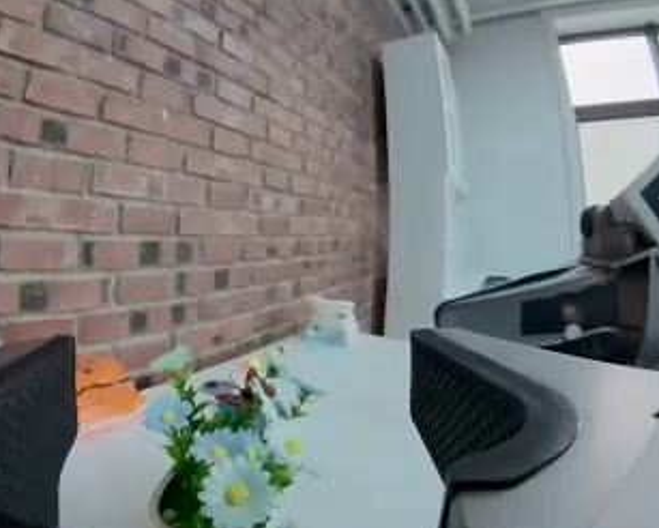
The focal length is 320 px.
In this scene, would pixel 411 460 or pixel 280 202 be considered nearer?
pixel 411 460

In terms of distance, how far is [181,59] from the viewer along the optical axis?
47.0 cm

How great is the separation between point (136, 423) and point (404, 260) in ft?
3.775

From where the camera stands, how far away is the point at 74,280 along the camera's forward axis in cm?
37.4

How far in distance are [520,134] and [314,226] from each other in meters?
1.848

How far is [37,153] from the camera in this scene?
293mm

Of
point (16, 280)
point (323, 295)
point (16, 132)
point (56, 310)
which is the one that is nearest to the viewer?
point (16, 132)

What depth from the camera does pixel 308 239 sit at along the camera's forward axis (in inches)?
37.10

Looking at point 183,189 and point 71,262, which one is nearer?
point 71,262

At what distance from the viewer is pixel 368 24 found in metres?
1.318

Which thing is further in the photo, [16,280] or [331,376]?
[331,376]

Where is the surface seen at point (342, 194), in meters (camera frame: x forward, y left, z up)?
(1.125, -0.049, 0.238)

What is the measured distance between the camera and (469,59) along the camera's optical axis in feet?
6.719

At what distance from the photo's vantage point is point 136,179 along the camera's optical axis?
43.9cm

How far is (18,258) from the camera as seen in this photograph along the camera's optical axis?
297 millimetres

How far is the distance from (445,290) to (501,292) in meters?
1.169

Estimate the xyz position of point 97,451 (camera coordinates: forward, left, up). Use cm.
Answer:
(31.4, 25.2, -24.3)

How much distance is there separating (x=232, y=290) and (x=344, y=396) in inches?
11.94

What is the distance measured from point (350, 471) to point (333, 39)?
4.002 ft

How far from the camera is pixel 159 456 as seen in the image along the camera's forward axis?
1.145 ft

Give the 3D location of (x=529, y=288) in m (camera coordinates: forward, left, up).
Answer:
(0.185, -0.113, -0.018)

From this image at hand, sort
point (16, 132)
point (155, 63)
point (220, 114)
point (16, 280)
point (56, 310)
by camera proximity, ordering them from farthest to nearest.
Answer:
point (220, 114), point (155, 63), point (56, 310), point (16, 280), point (16, 132)

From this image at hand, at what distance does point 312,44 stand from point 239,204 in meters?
0.621
